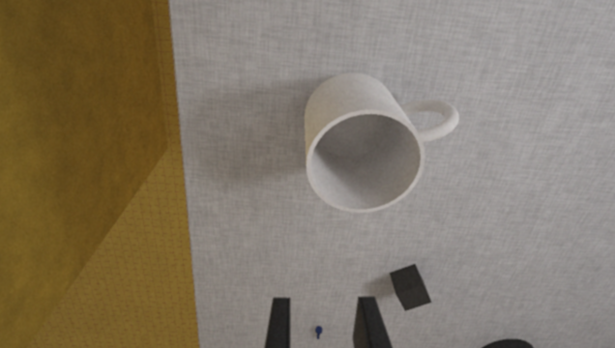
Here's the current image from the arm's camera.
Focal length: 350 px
Weighing the bolt located at (318, 331) against the cube located at (410, 287) for camera distance, the nearer is the cube.
Relative to the camera, the mug located at (366, 144) sits at a depth of 13.2 inches.
Seen from the camera, the point at (196, 342) lies at a depth of 75.4 inches.
Checking the point at (423, 246) against the point at (534, 36), the one with less depth is the point at (534, 36).
The estimated depth of the point at (313, 46) from the camera is 11.5 inches.
The estimated distance from the mug located at (366, 144) to the bolt located at (318, 331) is 10.8 inches.
Of the point at (35, 200) and the point at (180, 228), the one sitting further away is the point at (180, 228).
